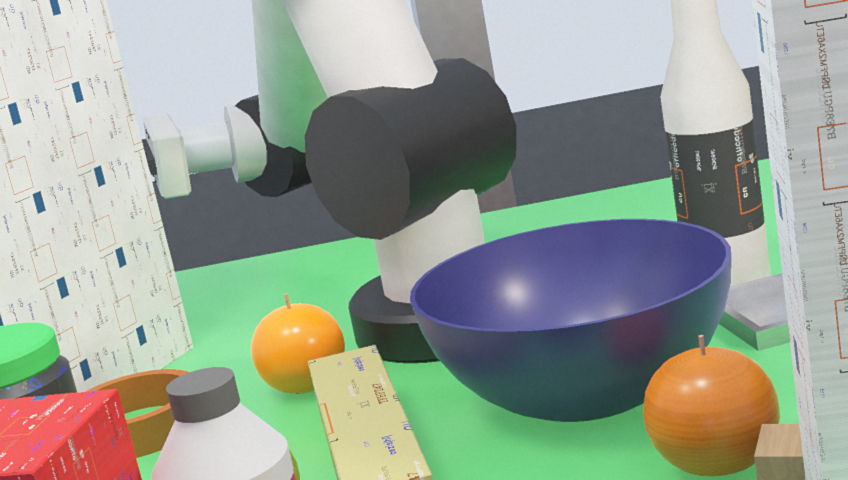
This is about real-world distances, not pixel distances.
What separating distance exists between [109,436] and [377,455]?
160 millimetres

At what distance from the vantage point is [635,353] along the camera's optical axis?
683 mm

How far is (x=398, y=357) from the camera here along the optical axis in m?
0.879

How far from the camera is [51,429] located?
1.746ft

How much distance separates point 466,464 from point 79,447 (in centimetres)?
25.5

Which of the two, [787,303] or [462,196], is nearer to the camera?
[787,303]

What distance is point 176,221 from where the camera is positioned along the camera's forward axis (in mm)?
4384

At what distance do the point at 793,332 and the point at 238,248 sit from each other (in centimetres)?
342.8

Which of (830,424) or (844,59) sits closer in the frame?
(844,59)

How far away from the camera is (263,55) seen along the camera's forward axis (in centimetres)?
106.4

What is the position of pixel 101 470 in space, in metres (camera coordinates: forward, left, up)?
(0.544, 0.136, -0.097)

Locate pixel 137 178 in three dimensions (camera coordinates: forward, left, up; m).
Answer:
(0.944, 0.210, 0.045)

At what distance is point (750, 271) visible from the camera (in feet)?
2.938

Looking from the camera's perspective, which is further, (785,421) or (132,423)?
(132,423)

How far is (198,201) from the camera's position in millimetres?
4620

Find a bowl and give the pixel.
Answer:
(570,293)

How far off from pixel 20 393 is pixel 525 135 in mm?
4100

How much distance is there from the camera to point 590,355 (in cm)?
67.8
